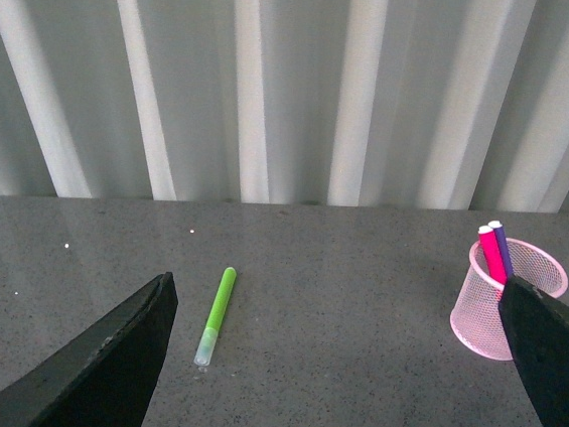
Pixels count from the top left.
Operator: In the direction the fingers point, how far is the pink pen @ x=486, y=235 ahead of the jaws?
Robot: 0.243 m
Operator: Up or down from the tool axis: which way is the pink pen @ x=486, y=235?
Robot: down
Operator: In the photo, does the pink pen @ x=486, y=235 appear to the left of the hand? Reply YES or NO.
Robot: NO
